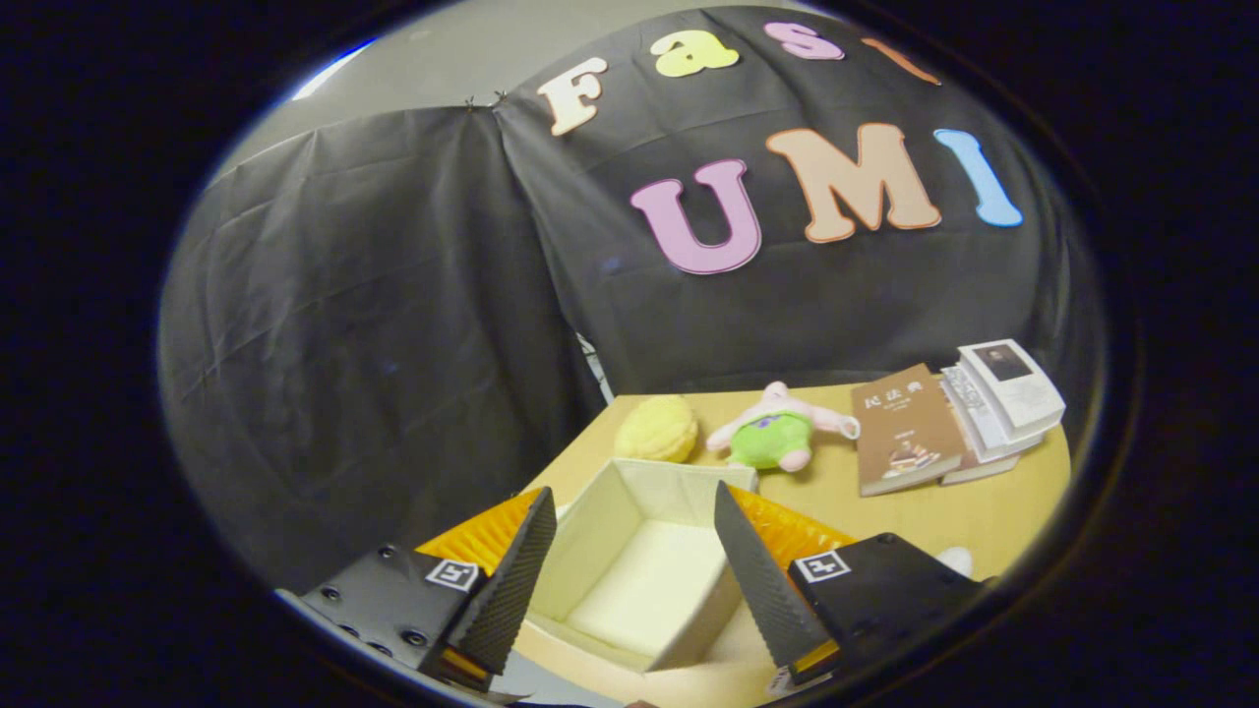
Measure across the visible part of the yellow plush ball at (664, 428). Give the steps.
True span ≈ 15.1 cm
Edges: (621, 425), (699, 431)
Apparent span = √((699 - 621)² + (431 - 425)²) = 78 px
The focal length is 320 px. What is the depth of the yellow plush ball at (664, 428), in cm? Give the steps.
Depth = focal length · true span / apparent span = 320 · 15.1 / 78 = 61.9 cm
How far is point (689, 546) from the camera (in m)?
0.38
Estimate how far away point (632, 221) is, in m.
0.82
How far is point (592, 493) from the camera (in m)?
0.36
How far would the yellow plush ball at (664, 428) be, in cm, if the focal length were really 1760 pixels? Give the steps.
Depth = focal length · true span / apparent span = 1760 · 15.1 / 78 = 340.7 cm
